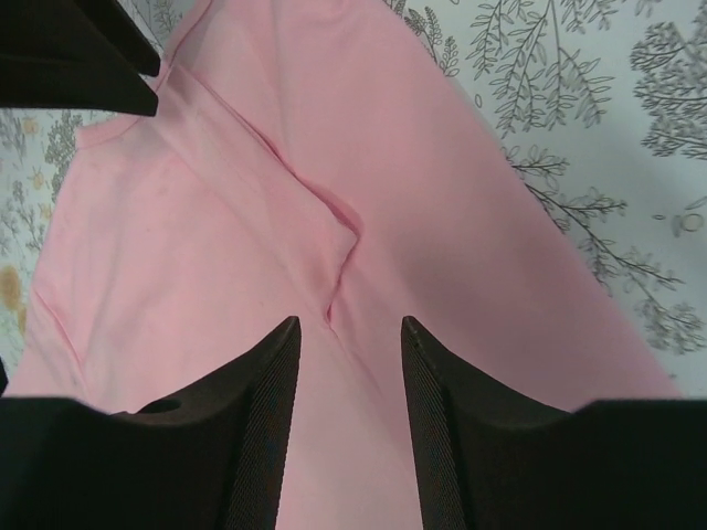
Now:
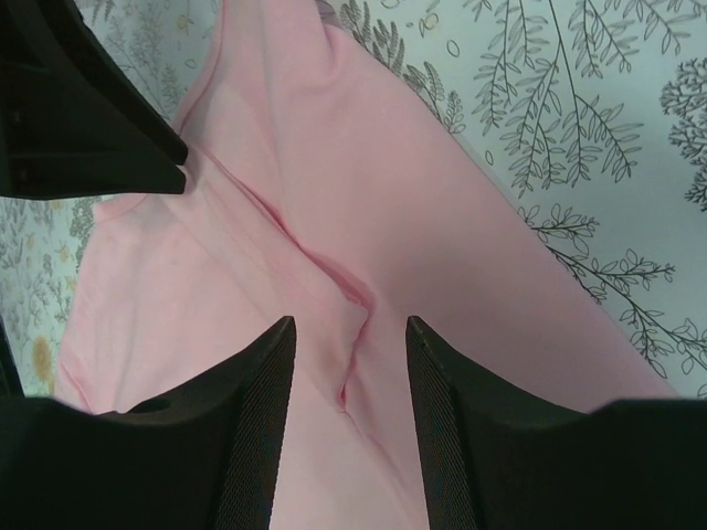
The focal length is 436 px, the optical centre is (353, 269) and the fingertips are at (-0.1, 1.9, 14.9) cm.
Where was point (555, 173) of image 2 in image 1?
[535, 118]
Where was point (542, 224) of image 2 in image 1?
[520, 163]
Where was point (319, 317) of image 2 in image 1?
[311, 239]
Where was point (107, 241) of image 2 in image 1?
[89, 168]
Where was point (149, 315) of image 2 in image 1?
[134, 242]
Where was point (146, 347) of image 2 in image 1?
[129, 274]
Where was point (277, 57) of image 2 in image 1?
out of view
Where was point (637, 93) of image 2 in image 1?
[612, 49]
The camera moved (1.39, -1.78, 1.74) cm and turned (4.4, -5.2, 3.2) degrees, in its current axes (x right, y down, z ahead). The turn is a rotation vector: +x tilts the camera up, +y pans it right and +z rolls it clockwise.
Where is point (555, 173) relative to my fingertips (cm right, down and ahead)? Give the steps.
In image 1: (535, 118)
Lens distortion: small
Without the rotation = (535, 118) rotated by (-4.4, 5.2, -3.2) degrees = (570, 138)
Parallax in y = 138 − 173 = -35 px
Pixels from centre = 138 − 269 = -131 px
Depth = (focal length × move down − pixels from centre × move ahead) ÷ parallax = (436 × (-1.78) − (-131) × 1.74) ÷ (-35) = (-776.08 − (-227.94)) ÷ (-35) = -548.14 ÷ (-35) = 15.7 cm
Right of the camera = (x − centre x) × depth ÷ focal length = (555 − 353) × 15.7 ÷ 436 = 7.3 cm
Down from the camera = (y − centre y) × depth ÷ focal length = (173 − 269) × 15.7 ÷ 436 = -3.5 cm
From the fingertips = (right, down, depth) − fingertips = (7.3, -3.5, 15.7) − (-0.1, 1.9, 14.9) = (7.4, -5.4, 0.8) cm
Would closing now pinch that exact spot? no
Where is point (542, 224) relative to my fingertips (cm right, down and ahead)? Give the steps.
In image 1: (520, 163)
Lens distortion: small
Without the rotation = (520, 163) rotated by (-4.4, 5.2, -3.2) degrees = (558, 184)
Parallax in y = 184 − 224 = -40 px
Pixels from centre = 184 − 269 = -85 px
Depth = (focal length × move down − pixels from centre × move ahead) ÷ parallax = (436 × (-1.78) − (-85) × 1.74) ÷ (-40) = (-776.08 − (-147.9)) ÷ (-40) = -628.18 ÷ (-40) = 15.7 cm
Right of the camera = (x − centre x) × depth ÷ focal length = (542 − 353) × 15.7 ÷ 436 = 6.8 cm
Down from the camera = (y − centre y) × depth ÷ focal length = (224 − 269) × 15.7 ÷ 436 = -1.6 cm
From the fingertips = (right, down, depth) − fingertips = (6.8, -1.6, 15.7) − (-0.1, 1.9, 14.9) = (6.9, -3.5, 0.8) cm
Would closing now pinch that exact spot? no
